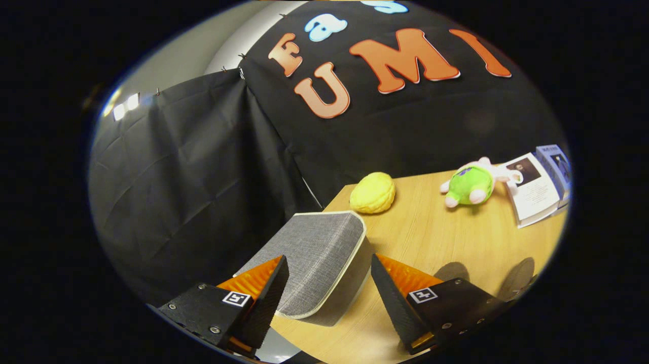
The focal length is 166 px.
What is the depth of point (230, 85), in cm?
87.9
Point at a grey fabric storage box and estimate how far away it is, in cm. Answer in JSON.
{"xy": [314, 258], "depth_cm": 26.3}
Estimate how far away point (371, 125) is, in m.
0.697
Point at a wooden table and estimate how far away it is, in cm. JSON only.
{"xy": [457, 238], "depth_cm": 29.7}
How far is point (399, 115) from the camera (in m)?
0.583
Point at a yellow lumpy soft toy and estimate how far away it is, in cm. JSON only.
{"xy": [373, 193], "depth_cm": 51.9}
